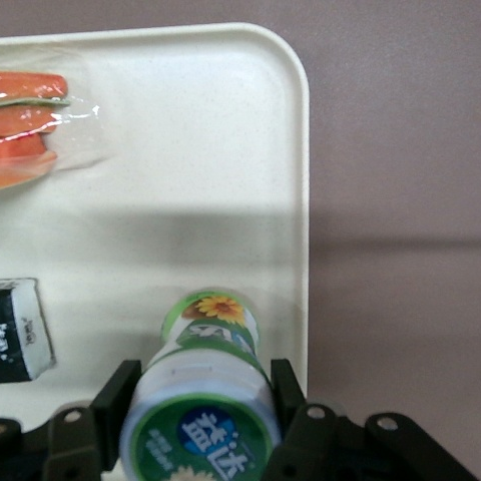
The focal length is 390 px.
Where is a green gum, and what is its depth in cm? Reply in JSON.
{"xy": [207, 398], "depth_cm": 11.8}
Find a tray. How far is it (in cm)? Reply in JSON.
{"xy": [208, 150], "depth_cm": 20.1}
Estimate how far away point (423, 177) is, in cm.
19.9
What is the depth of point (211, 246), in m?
0.211
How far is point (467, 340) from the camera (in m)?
0.215
